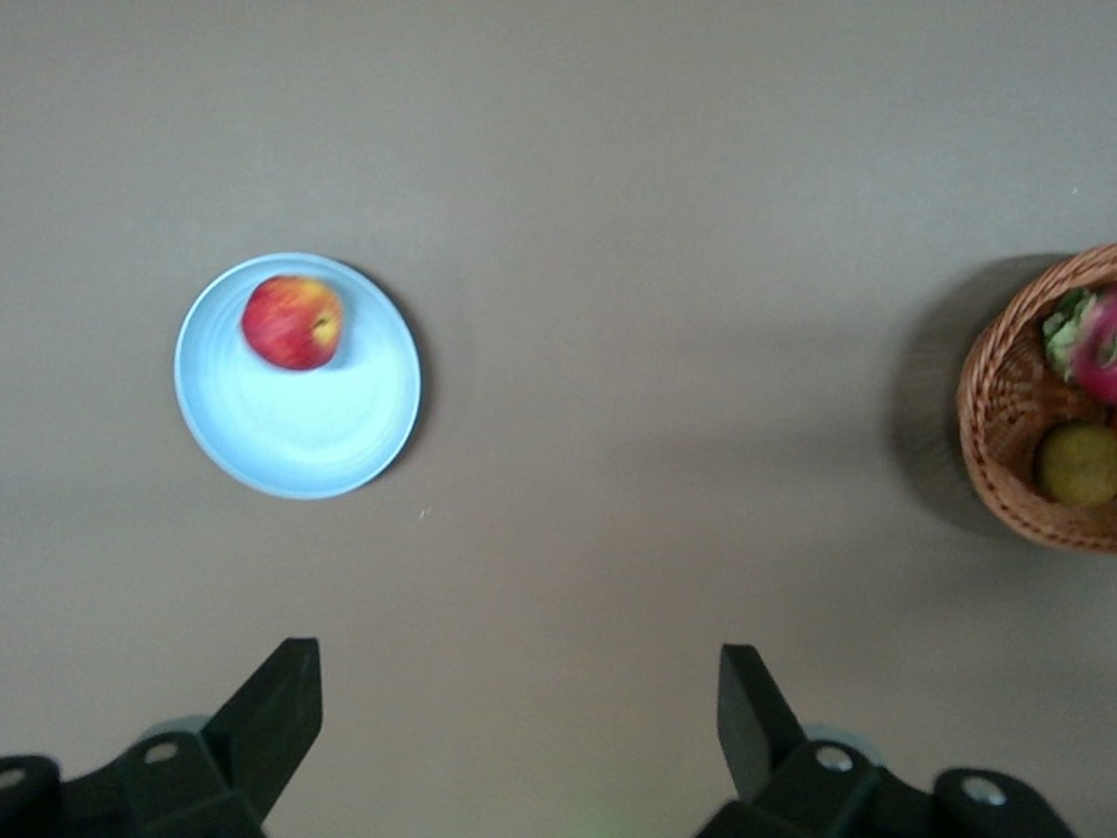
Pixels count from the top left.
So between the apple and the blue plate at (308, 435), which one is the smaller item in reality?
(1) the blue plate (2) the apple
2
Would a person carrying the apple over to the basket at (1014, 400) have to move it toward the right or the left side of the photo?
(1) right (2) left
1
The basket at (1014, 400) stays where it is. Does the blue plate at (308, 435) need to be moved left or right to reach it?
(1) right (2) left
1
